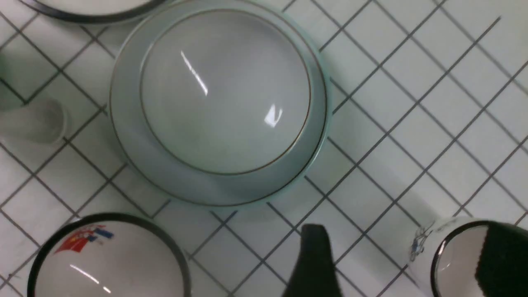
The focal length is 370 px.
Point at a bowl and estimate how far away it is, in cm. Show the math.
Position in the image: (225, 90)
Edges: (109, 103), (331, 103)
Apparent size = 331 - 109 = 222 px
Real size ≈ 18.0 cm
Distance from the camera = focal length · real size / apparent size = 370 · 18.0 / 222 = 30.0 cm
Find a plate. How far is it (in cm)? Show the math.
Position in the image: (173, 182)
Edges: (109, 103), (331, 103)
Apparent size = 331 - 109 = 222 px
Real size ≈ 18.0 cm
Distance from the camera = focal length · real size / apparent size = 370 · 18.0 / 222 = 30.0 cm
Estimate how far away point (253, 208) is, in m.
0.327
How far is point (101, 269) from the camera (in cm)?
30.1
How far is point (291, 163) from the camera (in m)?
0.314
